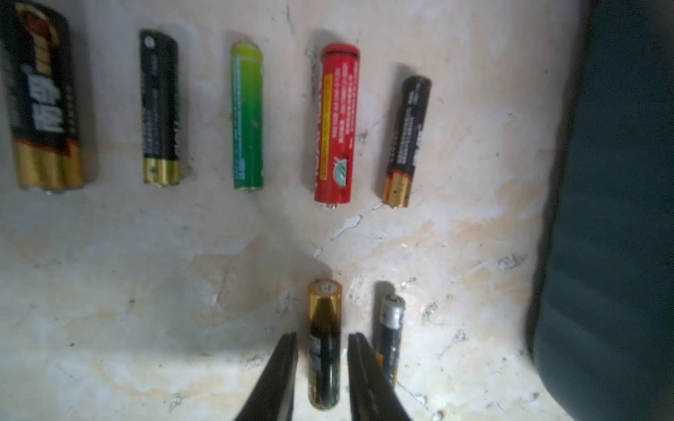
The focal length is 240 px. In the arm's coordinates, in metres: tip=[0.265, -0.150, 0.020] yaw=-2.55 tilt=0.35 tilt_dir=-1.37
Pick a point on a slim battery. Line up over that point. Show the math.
Slim battery: at (324, 288)
Where the gripper would land: (328, 344)
Offset right in the picture ≈ -0.002 m
Offset up in the picture ≈ 0.023 m
Picture right, in the arm's axes = (cos(yaw), sin(yaw)) = (cos(-2.55), sin(-2.55)) = (-0.830, -0.558)
Picture up, in the arm's axes = (-sin(yaw), cos(yaw)) = (0.558, -0.830)
Move = offset right · picture right + offset up · picture up = -0.002 · (-0.830, -0.558) + 0.023 · (0.558, -0.830) = (0.014, -0.018) m
Goal = tip + move = (0.265, -0.150) + (0.014, -0.018) = (0.279, -0.168) m
Length of the move = √(0.014² + (-0.018)²) = 0.023 m
Already lined up (within 0.02 m)? 0.023 ≥ 0.02, so no
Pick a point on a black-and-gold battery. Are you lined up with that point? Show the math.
Black-and-gold battery: at (160, 97)
Where the gripper would land: (328, 344)
Offset right in the picture ≈ -0.052 m
Offset up in the picture ≈ 0.086 m
Picture right, in the arm's axes = (cos(yaw), sin(yaw)) = (cos(-2.55), sin(-2.55)) = (-0.830, -0.558)
Picture up, in the arm's axes = (-sin(yaw), cos(yaw)) = (0.558, -0.830)
Move = offset right · picture right + offset up · picture up = -0.052 · (-0.830, -0.558) + 0.086 · (0.558, -0.830) = (0.091, -0.042) m
Goal = tip + move = (0.265, -0.150) + (0.091, -0.042) = (0.356, -0.192) m
Length of the move = √(0.091² + (-0.042)²) = 0.100 m
Lined up (within 0.02 m)? 0.100 ≥ 0.02, so no
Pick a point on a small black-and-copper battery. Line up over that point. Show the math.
Small black-and-copper battery: at (417, 84)
Where the gripper would land: (328, 344)
Offset right in the picture ≈ 0.031 m
Offset up in the picture ≈ 0.093 m
Picture right, in the arm's axes = (cos(yaw), sin(yaw)) = (cos(-2.55), sin(-2.55)) = (-0.830, -0.558)
Picture up, in the arm's axes = (-sin(yaw), cos(yaw)) = (0.558, -0.830)
Move = offset right · picture right + offset up · picture up = 0.031 · (-0.830, -0.558) + 0.093 · (0.558, -0.830) = (0.026, -0.094) m
Goal = tip + move = (0.265, -0.150) + (0.026, -0.094) = (0.291, -0.244) m
Length of the move = √(0.026² + (-0.094)²) = 0.098 m
Already lined up (within 0.02 m)? 0.098 ≥ 0.02, so no
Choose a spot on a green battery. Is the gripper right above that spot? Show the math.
Green battery: at (246, 54)
Where the gripper would land: (328, 344)
Offset right in the picture ≈ -0.026 m
Offset up in the picture ≈ 0.098 m
Picture right, in the arm's axes = (cos(yaw), sin(yaw)) = (cos(-2.55), sin(-2.55)) = (-0.830, -0.558)
Picture up, in the arm's axes = (-sin(yaw), cos(yaw)) = (0.558, -0.830)
Move = offset right · picture right + offset up · picture up = -0.026 · (-0.830, -0.558) + 0.098 · (0.558, -0.830) = (0.076, -0.067) m
Goal = tip + move = (0.265, -0.150) + (0.076, -0.067) = (0.341, -0.217) m
Length of the move = √(0.076² + (-0.067)²) = 0.101 m
Lined up (within 0.02 m)? 0.101 ≥ 0.02, so no
